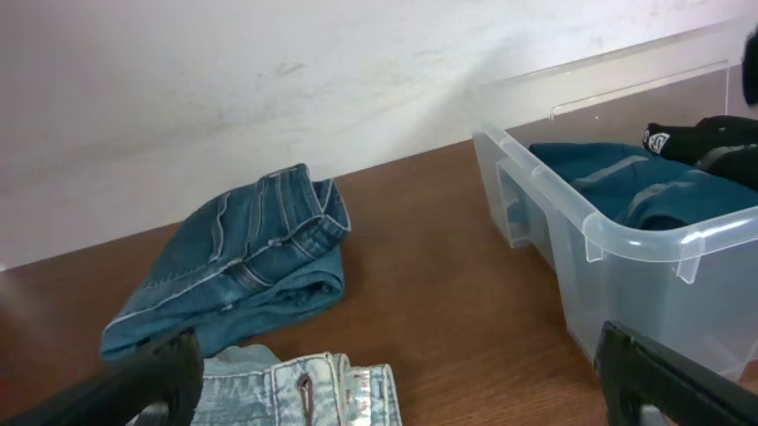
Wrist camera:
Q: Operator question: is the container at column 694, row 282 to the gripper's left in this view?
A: No.
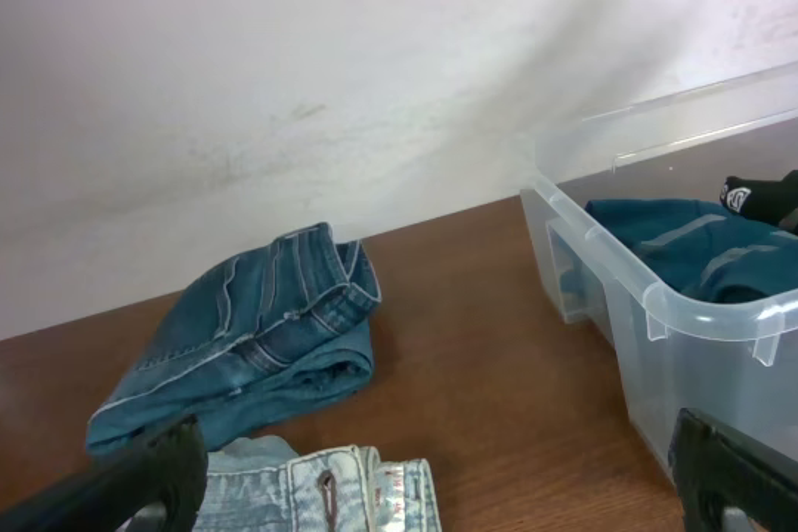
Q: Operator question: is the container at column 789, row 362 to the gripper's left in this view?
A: No.
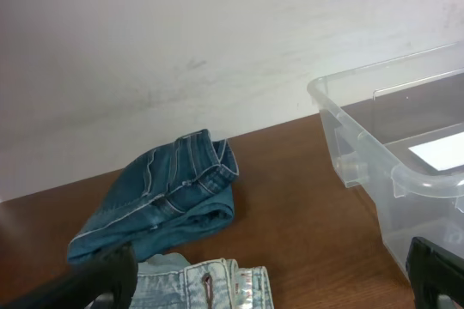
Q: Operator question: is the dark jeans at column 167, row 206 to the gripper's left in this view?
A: Yes.
